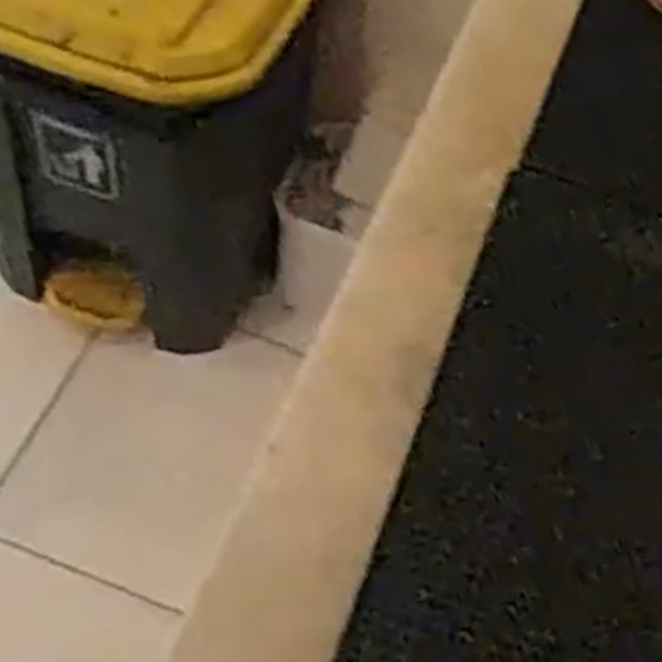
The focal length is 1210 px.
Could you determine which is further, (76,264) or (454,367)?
(76,264)

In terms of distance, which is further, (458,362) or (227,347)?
(227,347)

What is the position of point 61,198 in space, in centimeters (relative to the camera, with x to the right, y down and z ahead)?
(-33.6, -16.7, 152.5)

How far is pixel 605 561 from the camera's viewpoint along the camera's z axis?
56.0 centimetres

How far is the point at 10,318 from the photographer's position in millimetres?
1627

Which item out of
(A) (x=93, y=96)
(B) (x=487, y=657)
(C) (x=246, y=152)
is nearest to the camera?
(B) (x=487, y=657)

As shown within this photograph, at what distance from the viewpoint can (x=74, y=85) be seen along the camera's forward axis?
1.22 meters

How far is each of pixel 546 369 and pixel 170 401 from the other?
1.01 metres

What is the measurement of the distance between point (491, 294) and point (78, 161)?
808 mm

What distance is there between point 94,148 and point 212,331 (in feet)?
1.12

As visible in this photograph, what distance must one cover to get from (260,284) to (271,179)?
5.40 inches

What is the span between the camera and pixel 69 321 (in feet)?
5.26

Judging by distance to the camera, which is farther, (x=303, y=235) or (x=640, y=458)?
(x=303, y=235)

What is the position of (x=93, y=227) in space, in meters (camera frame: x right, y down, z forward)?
(-0.301, -0.132, 1.549)

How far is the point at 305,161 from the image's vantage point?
1535 mm

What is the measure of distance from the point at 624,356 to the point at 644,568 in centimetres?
11.1

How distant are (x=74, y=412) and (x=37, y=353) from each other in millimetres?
102

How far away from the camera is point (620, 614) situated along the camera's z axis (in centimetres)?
54.9

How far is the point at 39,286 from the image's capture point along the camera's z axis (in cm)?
159.5

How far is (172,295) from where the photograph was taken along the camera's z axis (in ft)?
5.14

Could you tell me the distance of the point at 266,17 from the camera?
1.16 m

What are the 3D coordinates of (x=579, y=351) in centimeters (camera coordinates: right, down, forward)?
(12.6, 1.0, 61.0)

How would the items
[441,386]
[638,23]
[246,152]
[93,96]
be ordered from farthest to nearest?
[246,152] > [93,96] > [638,23] > [441,386]
